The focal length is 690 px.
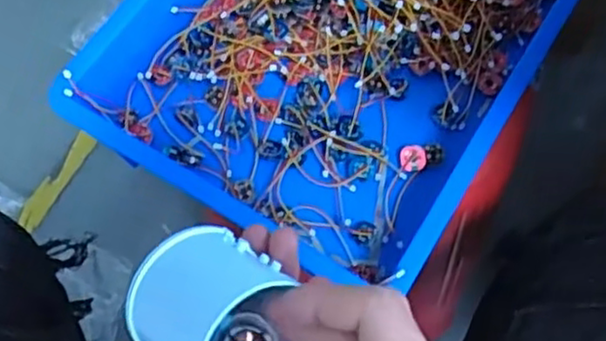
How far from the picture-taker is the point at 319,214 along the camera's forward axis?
521 mm

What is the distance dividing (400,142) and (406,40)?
90 millimetres

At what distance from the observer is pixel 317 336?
0.749 feet

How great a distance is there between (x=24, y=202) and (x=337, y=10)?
0.65 m

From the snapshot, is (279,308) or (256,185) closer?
(279,308)

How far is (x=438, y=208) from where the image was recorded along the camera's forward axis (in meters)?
0.46

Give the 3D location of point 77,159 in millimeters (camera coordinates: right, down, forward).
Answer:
(-340, -17, 1047)

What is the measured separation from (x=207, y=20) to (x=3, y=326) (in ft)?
0.94

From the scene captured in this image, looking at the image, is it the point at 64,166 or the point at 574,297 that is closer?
the point at 574,297

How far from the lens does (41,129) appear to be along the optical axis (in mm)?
1062

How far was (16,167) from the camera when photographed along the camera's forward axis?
3.406 ft

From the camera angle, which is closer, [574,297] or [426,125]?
[574,297]

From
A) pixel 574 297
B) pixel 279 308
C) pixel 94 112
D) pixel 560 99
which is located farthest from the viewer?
pixel 560 99

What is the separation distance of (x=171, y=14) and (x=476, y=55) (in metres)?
0.25

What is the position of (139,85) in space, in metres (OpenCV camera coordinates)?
(-0.134, -0.069, 0.563)

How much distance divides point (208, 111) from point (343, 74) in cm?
11.4

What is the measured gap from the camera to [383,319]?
0.690 ft

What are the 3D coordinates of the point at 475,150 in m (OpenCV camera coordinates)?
(0.119, -0.014, 0.471)

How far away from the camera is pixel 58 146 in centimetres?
105.5

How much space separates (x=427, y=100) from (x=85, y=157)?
2.143 feet

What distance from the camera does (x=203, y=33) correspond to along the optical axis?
0.57m

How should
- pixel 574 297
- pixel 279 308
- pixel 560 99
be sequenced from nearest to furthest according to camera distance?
pixel 279 308, pixel 574 297, pixel 560 99

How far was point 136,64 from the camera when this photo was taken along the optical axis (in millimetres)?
553
